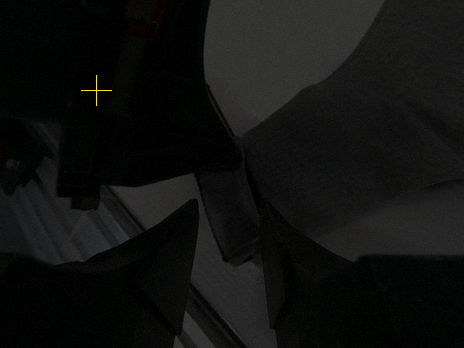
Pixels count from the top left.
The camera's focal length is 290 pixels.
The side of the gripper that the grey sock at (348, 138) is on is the right.
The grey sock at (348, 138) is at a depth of 161 millimeters.
